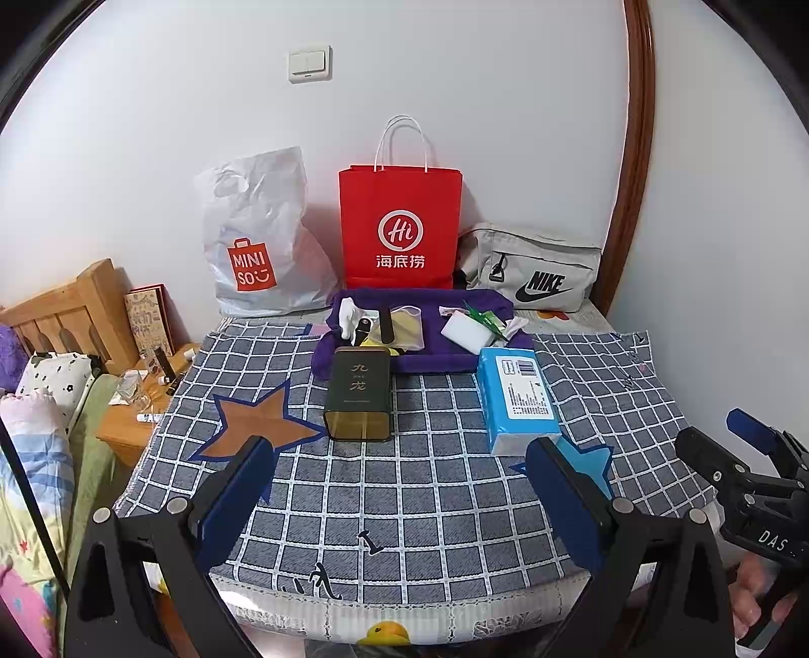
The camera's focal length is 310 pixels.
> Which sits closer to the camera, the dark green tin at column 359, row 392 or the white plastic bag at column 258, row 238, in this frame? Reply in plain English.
From the camera's viewpoint, the closer of the dark green tin at column 359, row 392 and the white plastic bag at column 258, row 238 is the dark green tin.
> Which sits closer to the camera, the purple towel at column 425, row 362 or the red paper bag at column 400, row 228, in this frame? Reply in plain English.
From the camera's viewpoint, the closer of the purple towel at column 425, row 362 and the red paper bag at column 400, row 228 is the purple towel.
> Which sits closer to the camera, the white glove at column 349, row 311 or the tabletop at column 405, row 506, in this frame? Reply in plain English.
From the camera's viewpoint, the closer of the white glove at column 349, row 311 and the tabletop at column 405, row 506 is the tabletop.
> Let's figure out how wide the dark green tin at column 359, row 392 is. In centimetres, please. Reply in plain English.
The real width of the dark green tin at column 359, row 392 is roughly 7.9 centimetres.
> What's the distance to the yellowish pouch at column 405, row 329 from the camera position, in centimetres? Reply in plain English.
Looking through the camera, the yellowish pouch at column 405, row 329 is about 52.3 centimetres away.
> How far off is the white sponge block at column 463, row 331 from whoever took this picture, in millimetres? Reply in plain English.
Along the camera's viewing axis, the white sponge block at column 463, row 331 is 514 millimetres out.
